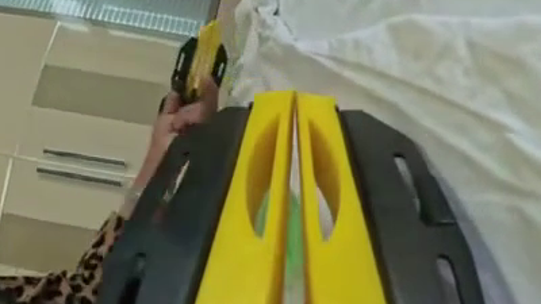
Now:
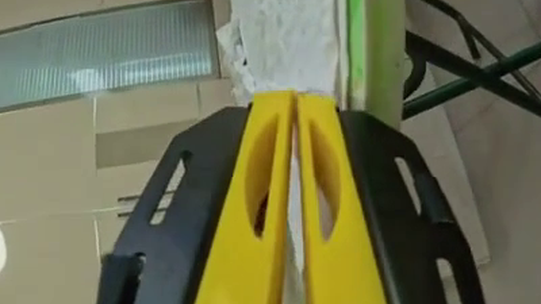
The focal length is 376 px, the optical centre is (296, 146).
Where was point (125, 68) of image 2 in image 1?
[106, 2]
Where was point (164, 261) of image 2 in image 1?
on the gripper
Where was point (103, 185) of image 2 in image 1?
[33, 127]
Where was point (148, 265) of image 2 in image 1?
on the gripper
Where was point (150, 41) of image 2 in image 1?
out of view
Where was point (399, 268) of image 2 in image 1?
on the gripper
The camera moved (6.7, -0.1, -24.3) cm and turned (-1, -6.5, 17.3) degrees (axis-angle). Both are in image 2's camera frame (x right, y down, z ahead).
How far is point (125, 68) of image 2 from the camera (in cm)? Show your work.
Match in image 1: (106, 2)
Lens distortion: too large to triangulate
Depth by eye ≈ 152.1 cm
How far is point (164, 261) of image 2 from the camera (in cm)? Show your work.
Match in image 1: it moves with the camera, so can't triangulate
Depth by eye ≈ 7.1 cm
